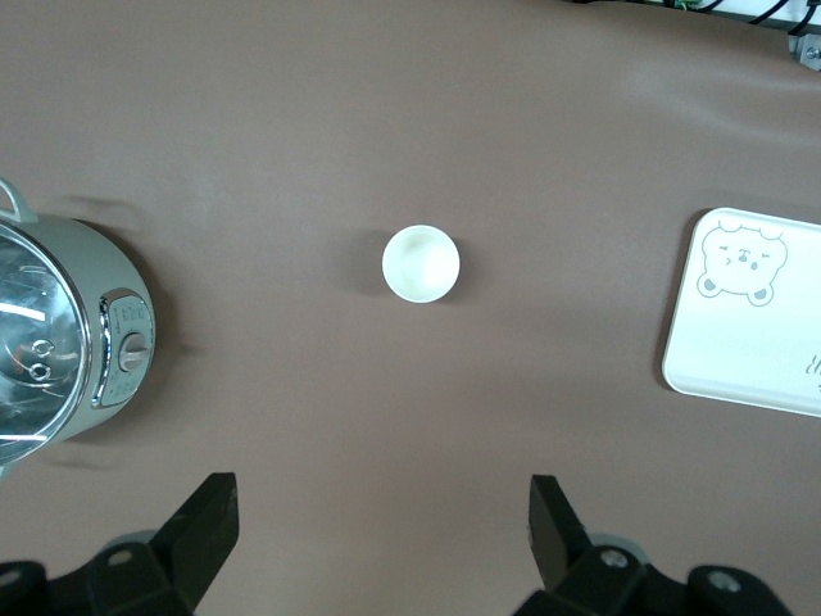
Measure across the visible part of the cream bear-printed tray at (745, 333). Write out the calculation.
Physical size ≈ 22.2 cm
Edge pixels: (739, 402), (771, 217)
Size in pixels = √((771 - 739)² + (402 - 217)²) = 188 px
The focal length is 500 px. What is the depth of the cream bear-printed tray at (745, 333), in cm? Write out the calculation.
Depth = focal length · physical size / size in pixels = 500 · 22.2 / 188 = 59.0 cm
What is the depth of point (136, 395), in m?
0.594
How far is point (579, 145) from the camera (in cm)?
56.8
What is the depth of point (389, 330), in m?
0.589
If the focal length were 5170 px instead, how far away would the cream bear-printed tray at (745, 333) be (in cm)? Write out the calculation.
Depth = focal length · physical size / size in pixels = 5170 · 22.2 / 188 = 610.5 cm
